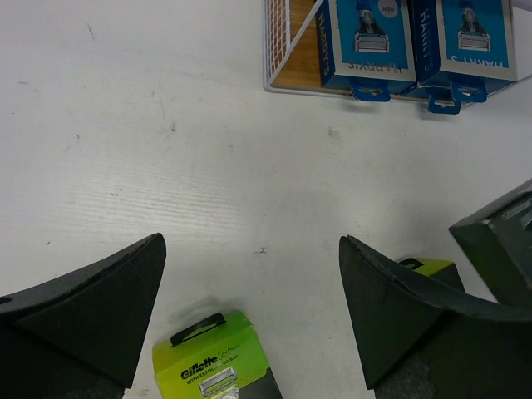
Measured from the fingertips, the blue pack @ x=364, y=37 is 13.1 inches away.
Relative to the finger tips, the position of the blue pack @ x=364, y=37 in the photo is higher.
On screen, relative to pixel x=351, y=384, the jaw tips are higher.
